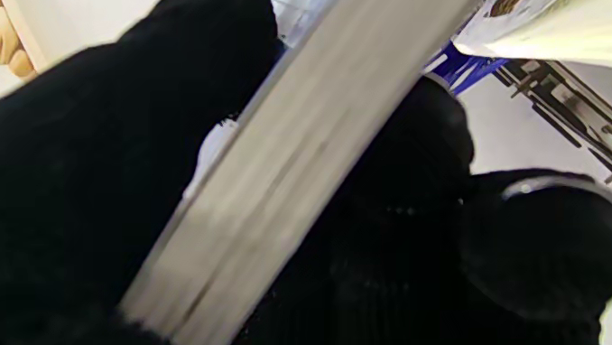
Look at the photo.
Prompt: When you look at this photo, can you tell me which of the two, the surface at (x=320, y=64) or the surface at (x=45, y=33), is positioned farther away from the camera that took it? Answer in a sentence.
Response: Between the surface at (x=320, y=64) and the surface at (x=45, y=33), the one lying at greater depth is the surface at (x=45, y=33).

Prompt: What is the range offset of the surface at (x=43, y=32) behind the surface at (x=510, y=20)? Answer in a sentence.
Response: Relative to the surface at (x=510, y=20), the surface at (x=43, y=32) is further back by 0.433 meters.

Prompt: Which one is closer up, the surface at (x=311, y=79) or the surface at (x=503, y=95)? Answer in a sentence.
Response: From the camera's viewpoint, the closer of the surface at (x=311, y=79) and the surface at (x=503, y=95) is the surface at (x=311, y=79).

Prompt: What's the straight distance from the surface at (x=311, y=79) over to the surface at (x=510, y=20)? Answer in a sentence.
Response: The direct distance between the surface at (x=311, y=79) and the surface at (x=510, y=20) works out to 0.188 meters.

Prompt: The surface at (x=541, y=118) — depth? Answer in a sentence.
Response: The depth of the surface at (x=541, y=118) is 0.467 meters.

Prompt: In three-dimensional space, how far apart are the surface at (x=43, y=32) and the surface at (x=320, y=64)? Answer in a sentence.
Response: From the surface at (x=43, y=32) to the surface at (x=320, y=64) it is 0.709 meters.

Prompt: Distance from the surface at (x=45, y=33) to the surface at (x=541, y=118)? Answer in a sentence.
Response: From the surface at (x=541, y=118) to the surface at (x=45, y=33) it is 0.620 meters.

